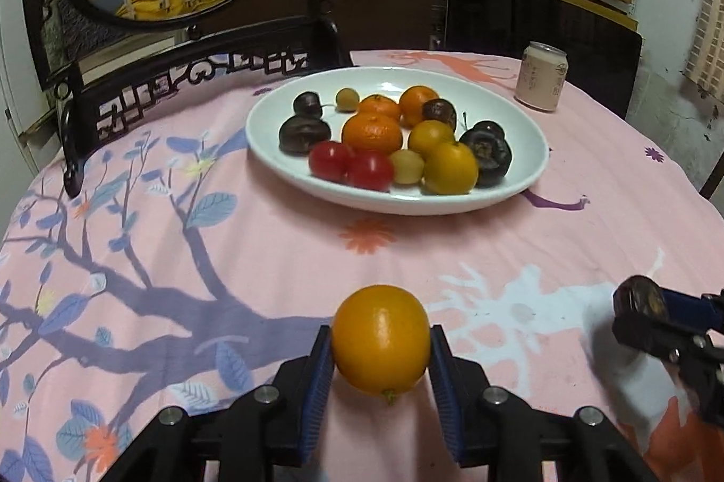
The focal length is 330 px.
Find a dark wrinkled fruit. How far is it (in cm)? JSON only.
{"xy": [300, 132], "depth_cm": 23.3}
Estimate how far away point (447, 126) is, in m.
0.229
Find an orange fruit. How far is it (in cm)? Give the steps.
Pixel: (380, 326)
Opposite edges: (333, 318), (428, 360)
Size in the image = √((428 - 333)² + (360 - 318)²) = 104 px
Real size ≈ 3.5 cm
Depth = focal length · real size / size in the image = 330 · 3.5 / 104 = 11.1 cm
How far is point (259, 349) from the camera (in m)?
0.145
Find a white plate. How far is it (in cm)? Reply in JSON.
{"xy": [528, 144], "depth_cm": 25.5}
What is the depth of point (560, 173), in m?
0.267
